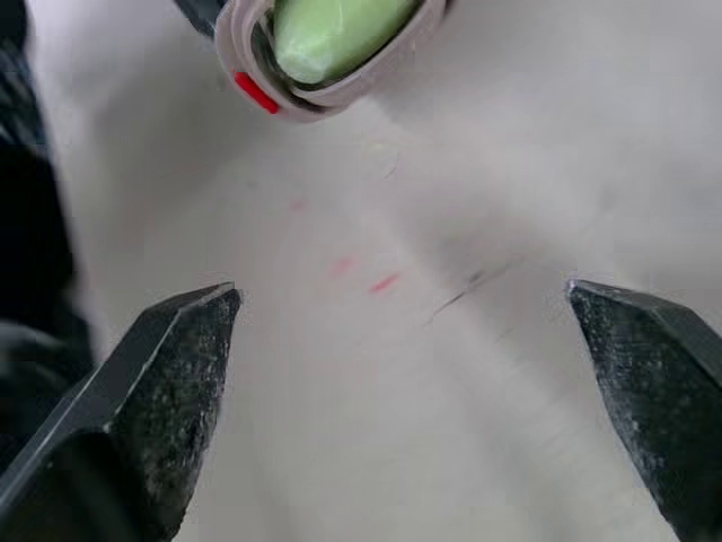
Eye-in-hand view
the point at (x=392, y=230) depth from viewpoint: 15.8 centimeters
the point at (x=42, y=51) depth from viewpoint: 33.6 centimeters
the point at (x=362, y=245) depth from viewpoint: 16.1 centimeters
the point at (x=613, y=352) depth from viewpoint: 8.3 centimeters
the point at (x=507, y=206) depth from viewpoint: 14.3 centimeters
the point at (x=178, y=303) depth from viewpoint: 8.0 centimeters
